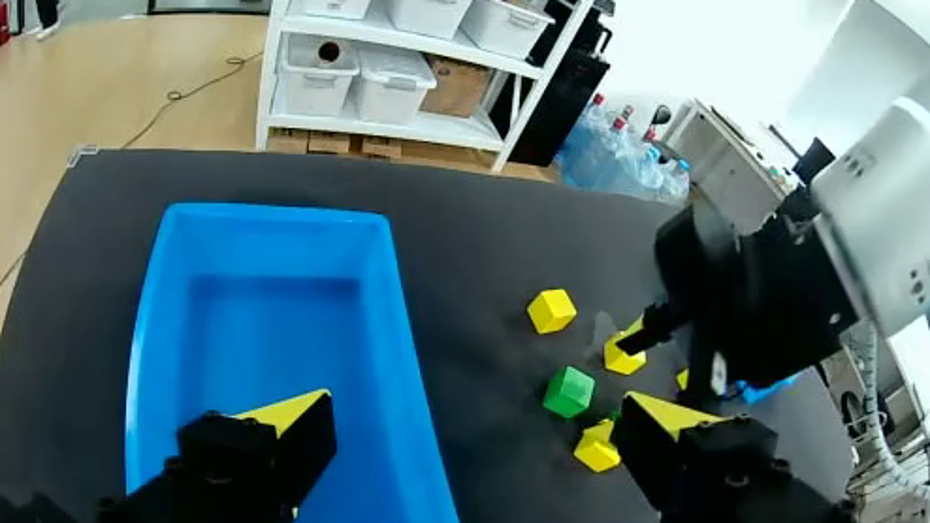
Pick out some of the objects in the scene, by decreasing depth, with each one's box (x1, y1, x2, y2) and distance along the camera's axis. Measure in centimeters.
plastic water bottle: [557, 94, 608, 171], 190.1 cm
white metal shelf: [267, 90, 503, 152], 177.3 cm
black speaker: [491, 51, 610, 166], 170.6 cm
cardboard box: [420, 55, 489, 119], 164.9 cm
cardboard box: [361, 135, 401, 160], 159.5 cm
cardboard box: [307, 132, 350, 154], 148.6 cm
cardboard box: [265, 128, 309, 154], 142.5 cm
clear plastic storage bin: [354, 45, 437, 124], 142.1 cm
clear plastic storage bin: [281, 36, 360, 117], 129.8 cm
yellow cube: [604, 331, 646, 374], 36.7 cm
yellow cube: [527, 290, 576, 335], 36.1 cm
green cube: [542, 367, 595, 420], 30.5 cm
yellow cube: [574, 420, 621, 472], 28.0 cm

